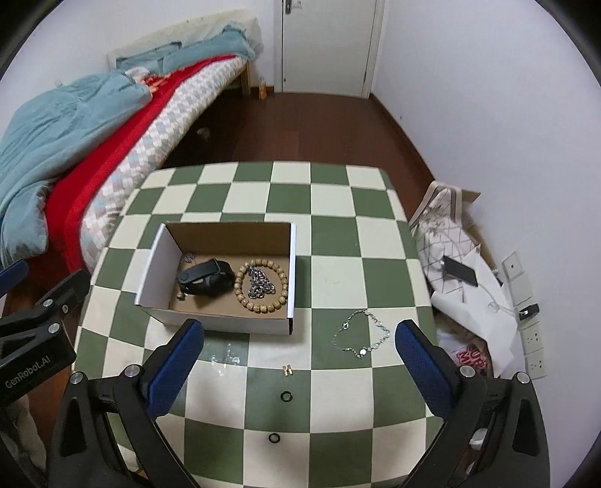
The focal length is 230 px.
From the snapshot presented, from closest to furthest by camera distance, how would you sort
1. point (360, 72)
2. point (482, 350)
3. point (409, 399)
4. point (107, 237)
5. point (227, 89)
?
point (409, 399)
point (107, 237)
point (482, 350)
point (360, 72)
point (227, 89)

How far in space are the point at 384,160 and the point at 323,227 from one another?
3.553 ft

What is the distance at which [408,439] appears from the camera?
0.19m

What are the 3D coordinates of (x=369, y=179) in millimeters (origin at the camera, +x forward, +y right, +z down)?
(420, 137, -146)

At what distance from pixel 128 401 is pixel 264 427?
20.9 centimetres

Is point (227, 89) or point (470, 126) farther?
point (227, 89)

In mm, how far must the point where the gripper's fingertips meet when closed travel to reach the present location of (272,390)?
151

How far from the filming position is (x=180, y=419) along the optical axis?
0.633ft

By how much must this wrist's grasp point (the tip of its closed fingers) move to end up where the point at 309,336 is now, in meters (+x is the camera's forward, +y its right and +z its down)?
(0.132, 0.011, 0.060)

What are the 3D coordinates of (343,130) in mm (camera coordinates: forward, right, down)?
(1361, 292, -827)

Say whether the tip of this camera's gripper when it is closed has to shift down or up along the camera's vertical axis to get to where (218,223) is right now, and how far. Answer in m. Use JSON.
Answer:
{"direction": "up", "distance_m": 0.074}

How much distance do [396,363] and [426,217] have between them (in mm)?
563

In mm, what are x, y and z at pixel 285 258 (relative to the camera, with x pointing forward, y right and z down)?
(315, -19, 5)

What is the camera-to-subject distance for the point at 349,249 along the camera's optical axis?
1.084 feet

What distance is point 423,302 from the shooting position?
0.941ft

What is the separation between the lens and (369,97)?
5.821 ft

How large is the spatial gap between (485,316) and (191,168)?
0.80 m

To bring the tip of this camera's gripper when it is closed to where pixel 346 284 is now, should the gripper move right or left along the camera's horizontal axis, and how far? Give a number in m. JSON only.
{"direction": "right", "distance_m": 0.061}

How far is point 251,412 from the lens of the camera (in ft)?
0.69

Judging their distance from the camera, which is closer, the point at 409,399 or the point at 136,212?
the point at 409,399

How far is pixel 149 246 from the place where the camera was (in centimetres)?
31.9

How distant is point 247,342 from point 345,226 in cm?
22.0

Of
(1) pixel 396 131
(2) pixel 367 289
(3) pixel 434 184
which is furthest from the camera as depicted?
(1) pixel 396 131

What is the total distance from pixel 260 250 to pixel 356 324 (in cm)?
15.7

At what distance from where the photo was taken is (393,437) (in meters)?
0.19

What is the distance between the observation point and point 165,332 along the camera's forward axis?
251 millimetres

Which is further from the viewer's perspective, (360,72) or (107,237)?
(360,72)
